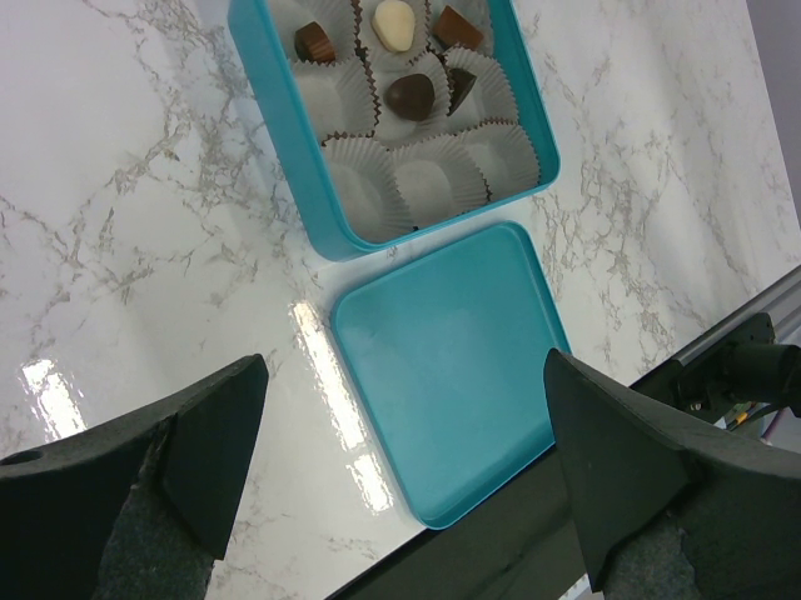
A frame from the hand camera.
1. For a person standing opposite the camera and facing it, which side of the brown chocolate at column 313, row 44 is the marble at column 159, row 261 on from their point of view, right or left?
Right.
2. If the marble at column 159, row 261 and the brown chocolate at column 313, row 44 swapped places, would the marble at column 159, row 261 end up farther right in the picture?
Yes.
